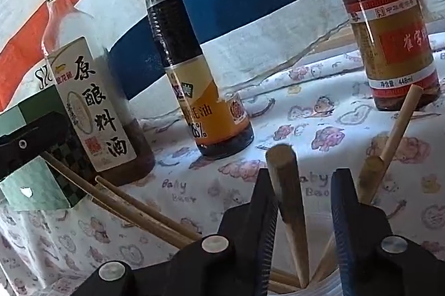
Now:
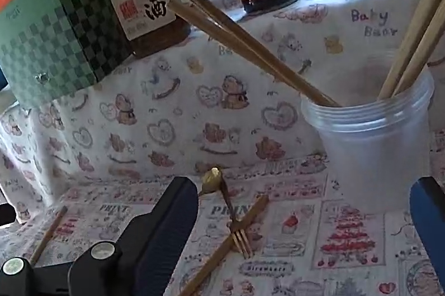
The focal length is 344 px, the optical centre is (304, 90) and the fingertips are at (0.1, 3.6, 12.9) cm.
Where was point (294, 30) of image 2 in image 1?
[238, 187]
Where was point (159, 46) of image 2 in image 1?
[123, 180]
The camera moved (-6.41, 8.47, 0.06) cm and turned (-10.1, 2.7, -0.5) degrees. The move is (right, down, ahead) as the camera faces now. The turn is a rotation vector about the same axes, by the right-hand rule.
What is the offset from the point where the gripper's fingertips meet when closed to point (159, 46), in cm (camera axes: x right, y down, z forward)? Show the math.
In image 1: (123, 180)
Lens distortion: too large to triangulate
Depth by eye ≈ 33.5 cm
Right of the camera ≈ -15.3 cm
Down from the camera ≈ -4.6 cm
Offset = (right, down, depth) - fingertips = (-15.3, -4.6, 33.5) - (0.1, 3.6, 12.9) = (-15.4, -8.2, 20.6) cm
Is that point where the fingertips would close? no
